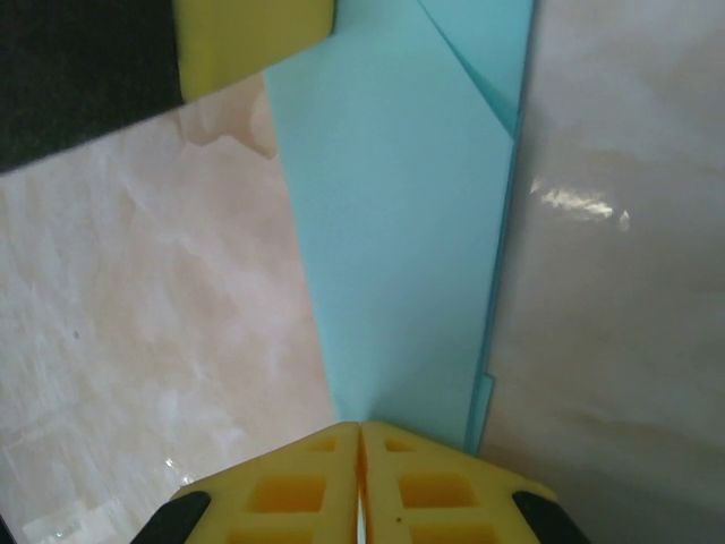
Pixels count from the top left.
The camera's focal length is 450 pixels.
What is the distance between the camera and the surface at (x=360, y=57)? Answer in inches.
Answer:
3.2
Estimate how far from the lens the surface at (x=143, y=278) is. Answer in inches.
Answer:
5.4
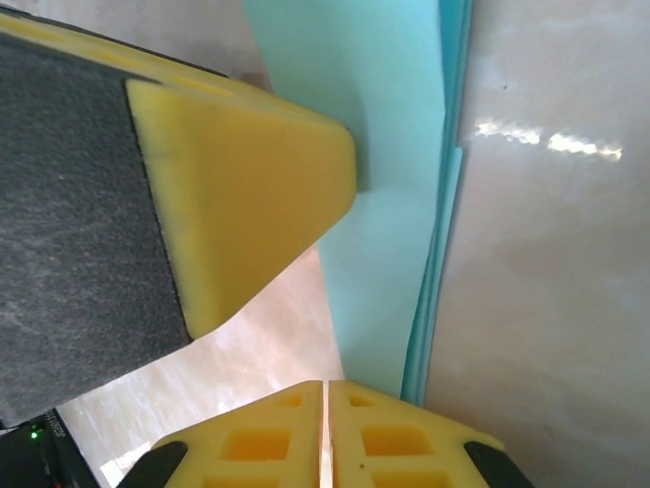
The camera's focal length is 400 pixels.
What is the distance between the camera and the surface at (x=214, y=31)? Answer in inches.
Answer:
4.1
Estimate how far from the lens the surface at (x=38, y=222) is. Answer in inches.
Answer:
1.5
